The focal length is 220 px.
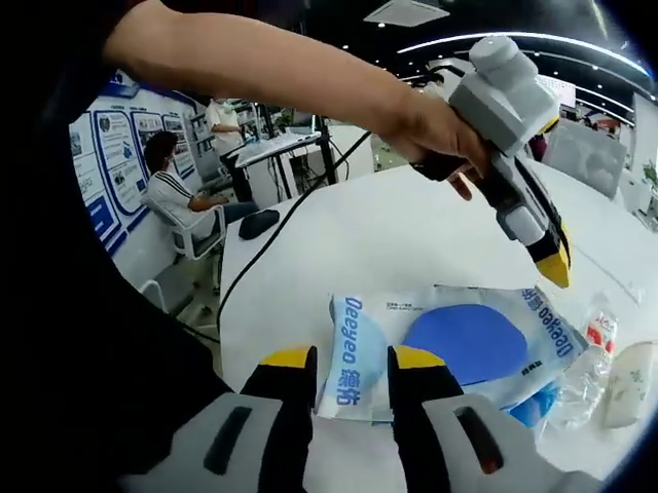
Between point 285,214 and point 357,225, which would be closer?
point 357,225

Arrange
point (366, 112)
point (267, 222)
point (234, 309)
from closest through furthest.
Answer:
point (366, 112) < point (234, 309) < point (267, 222)

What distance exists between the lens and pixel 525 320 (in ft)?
0.509

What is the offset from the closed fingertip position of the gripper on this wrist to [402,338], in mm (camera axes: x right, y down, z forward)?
(31, 12, 27)

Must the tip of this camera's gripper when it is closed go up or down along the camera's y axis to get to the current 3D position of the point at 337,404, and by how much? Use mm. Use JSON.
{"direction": "down", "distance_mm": 45}

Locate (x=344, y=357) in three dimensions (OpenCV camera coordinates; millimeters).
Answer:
(-1, 75, 140)

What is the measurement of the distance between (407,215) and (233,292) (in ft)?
1.104

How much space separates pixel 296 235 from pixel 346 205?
0.135 meters

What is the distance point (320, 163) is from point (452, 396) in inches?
85.23

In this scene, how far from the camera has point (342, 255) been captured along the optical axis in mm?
336

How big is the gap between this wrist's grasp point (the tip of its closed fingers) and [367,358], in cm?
2.7

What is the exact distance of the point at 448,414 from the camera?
0.049 metres

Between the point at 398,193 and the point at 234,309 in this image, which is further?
the point at 398,193

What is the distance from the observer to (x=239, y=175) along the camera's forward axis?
1.807 m

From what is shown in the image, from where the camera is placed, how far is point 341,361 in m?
0.138

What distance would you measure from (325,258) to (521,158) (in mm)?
292

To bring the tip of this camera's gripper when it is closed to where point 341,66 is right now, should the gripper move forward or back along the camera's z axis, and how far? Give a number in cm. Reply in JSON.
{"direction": "back", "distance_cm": 1.9}

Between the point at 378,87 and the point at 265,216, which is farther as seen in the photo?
the point at 265,216

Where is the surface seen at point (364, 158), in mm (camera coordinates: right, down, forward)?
(176, -922, 2035)

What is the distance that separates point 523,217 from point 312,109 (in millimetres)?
170

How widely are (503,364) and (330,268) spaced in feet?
0.829

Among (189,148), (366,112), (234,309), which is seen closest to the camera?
(366,112)

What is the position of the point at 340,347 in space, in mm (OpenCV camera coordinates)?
(-4, 69, 146)

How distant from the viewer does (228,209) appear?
52.28 inches

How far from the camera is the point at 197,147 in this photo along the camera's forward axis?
346.1 cm

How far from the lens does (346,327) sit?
0.158m

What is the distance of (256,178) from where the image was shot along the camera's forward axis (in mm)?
1739
